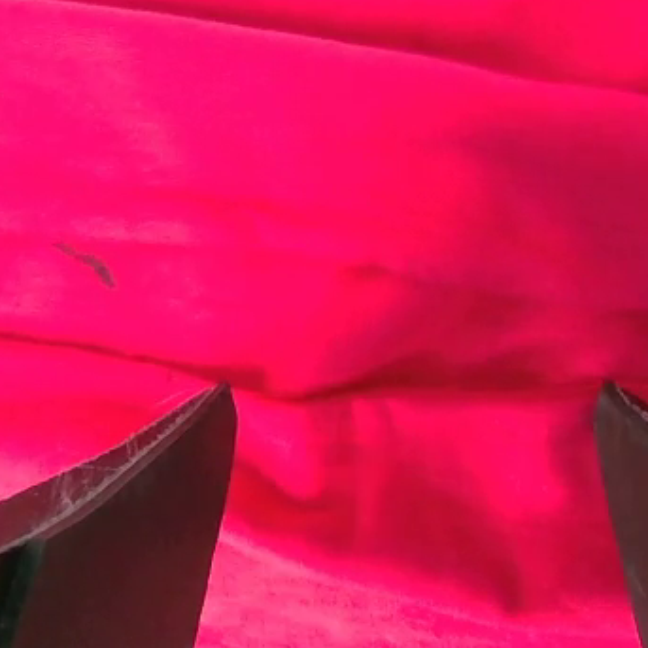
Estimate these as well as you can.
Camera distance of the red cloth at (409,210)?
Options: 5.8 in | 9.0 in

5.8 in

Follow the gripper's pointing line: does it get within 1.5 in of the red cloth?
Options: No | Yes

Yes

